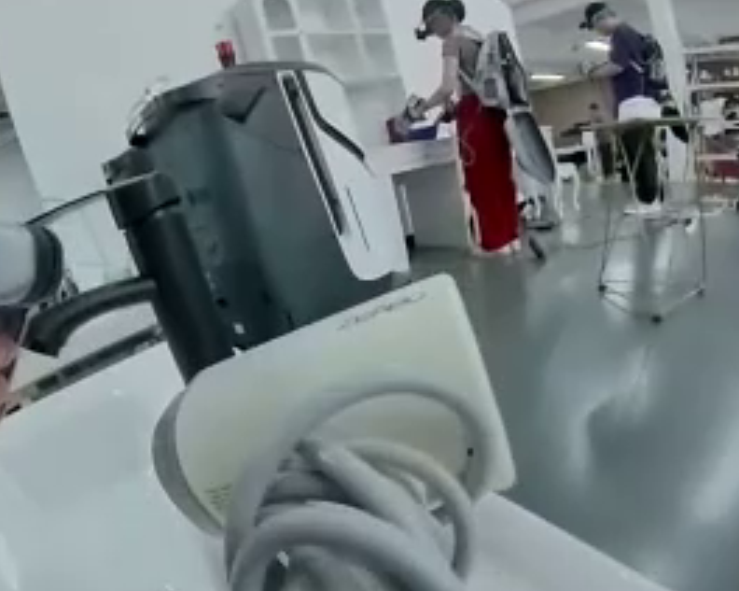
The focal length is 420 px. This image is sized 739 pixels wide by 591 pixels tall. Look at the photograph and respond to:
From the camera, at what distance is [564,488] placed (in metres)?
0.747

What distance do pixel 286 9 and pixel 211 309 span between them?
2753 mm

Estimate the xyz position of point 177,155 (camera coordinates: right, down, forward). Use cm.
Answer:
(-59.7, -46.3, 129.3)

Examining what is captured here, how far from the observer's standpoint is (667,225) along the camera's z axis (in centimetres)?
253.5

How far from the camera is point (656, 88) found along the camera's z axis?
2663 millimetres

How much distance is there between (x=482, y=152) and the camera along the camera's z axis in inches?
90.82

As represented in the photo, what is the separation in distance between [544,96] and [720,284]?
6.885 m

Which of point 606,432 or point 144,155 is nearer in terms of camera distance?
point 606,432

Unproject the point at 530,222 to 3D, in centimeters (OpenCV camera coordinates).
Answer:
(118.6, -56.8, 311.2)

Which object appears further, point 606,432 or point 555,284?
point 555,284

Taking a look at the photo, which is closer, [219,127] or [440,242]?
[219,127]

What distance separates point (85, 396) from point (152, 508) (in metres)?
0.178

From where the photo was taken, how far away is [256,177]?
1269mm

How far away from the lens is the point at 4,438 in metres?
0.377

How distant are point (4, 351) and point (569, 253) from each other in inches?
99.29

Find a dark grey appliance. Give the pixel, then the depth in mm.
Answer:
(258, 222), 1284 mm

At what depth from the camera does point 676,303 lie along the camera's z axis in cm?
142.6

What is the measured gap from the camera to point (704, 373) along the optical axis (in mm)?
992
